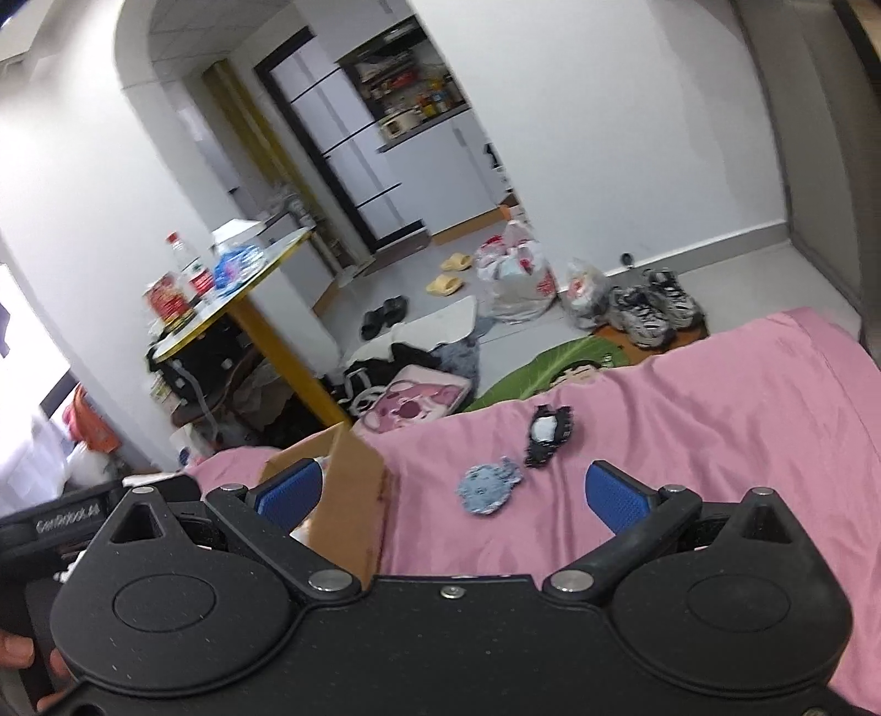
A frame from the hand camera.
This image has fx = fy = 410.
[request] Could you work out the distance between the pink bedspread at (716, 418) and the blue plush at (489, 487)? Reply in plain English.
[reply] It's about 0.228 m.
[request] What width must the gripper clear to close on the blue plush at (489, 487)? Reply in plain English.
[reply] Roughly 0.068 m.
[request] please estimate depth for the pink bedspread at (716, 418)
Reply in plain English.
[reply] About 0.312 m from the camera.
